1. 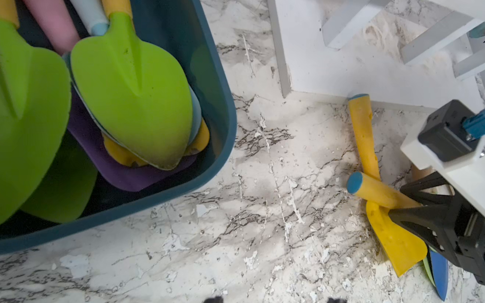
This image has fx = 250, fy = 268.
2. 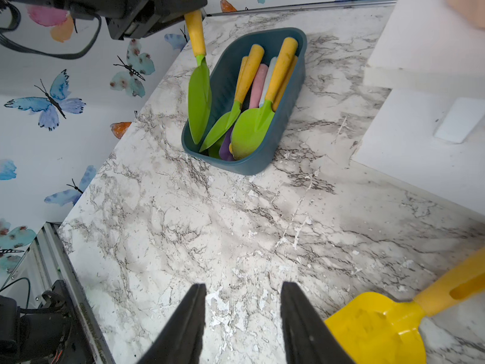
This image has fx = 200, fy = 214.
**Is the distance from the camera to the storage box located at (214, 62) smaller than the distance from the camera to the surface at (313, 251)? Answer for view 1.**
yes

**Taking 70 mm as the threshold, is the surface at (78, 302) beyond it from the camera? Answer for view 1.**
yes

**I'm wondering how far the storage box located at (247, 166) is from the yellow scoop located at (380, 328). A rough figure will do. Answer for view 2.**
I'd say 219 mm.

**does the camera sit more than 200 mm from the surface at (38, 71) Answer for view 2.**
yes

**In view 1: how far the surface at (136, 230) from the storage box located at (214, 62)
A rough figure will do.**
128 mm

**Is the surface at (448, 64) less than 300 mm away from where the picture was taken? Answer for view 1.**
no

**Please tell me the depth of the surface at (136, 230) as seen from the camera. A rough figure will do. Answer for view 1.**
192 mm or so.

